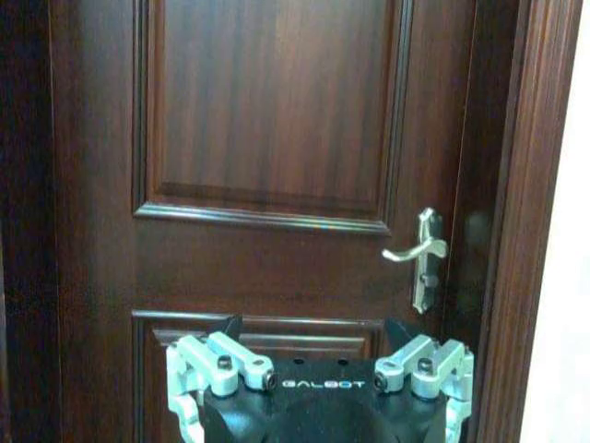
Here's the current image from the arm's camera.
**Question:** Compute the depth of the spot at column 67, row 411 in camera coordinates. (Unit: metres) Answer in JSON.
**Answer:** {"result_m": 0.503}

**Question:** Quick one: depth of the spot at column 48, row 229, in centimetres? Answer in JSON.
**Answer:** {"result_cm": 45.7}

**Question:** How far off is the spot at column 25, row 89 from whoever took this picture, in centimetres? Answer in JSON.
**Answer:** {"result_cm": 40.7}

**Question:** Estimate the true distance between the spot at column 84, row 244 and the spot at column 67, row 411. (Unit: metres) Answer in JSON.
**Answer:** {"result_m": 0.219}

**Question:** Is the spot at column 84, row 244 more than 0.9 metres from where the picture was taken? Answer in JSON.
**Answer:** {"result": false}

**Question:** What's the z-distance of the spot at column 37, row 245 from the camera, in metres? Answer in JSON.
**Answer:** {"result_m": 0.436}

